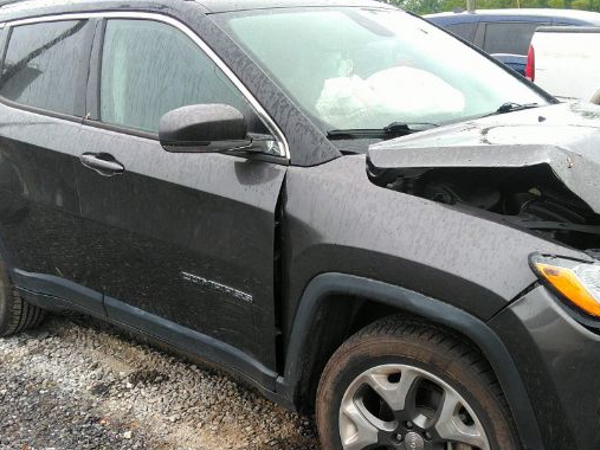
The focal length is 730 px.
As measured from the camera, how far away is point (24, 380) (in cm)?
378

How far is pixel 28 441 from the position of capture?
126 inches

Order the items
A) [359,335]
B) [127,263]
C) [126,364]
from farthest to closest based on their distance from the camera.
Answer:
[126,364], [127,263], [359,335]

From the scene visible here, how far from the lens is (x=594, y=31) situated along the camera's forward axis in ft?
21.3

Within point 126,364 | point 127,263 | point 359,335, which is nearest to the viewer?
point 359,335

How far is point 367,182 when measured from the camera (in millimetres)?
2307

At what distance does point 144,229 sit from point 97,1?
113 cm

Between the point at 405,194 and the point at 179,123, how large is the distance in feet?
2.58

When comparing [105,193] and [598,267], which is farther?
[105,193]

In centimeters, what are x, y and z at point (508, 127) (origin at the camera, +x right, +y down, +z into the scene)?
(71, -33, 247)

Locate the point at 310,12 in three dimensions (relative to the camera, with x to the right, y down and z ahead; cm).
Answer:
(5, -91, 322)

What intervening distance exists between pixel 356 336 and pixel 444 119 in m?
0.97

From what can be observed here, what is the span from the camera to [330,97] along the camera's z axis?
273 cm

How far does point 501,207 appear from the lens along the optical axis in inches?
83.3

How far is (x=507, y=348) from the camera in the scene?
1935mm

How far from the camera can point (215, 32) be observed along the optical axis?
2815 mm

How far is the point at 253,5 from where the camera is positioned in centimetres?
311

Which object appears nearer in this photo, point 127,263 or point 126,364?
point 127,263

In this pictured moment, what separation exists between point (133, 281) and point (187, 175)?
608 millimetres

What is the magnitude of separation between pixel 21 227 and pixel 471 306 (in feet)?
8.21

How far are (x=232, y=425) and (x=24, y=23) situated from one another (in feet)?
7.34

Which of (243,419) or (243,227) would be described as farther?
(243,419)

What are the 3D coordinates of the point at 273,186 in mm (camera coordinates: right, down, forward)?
(-85, -129, 2516)
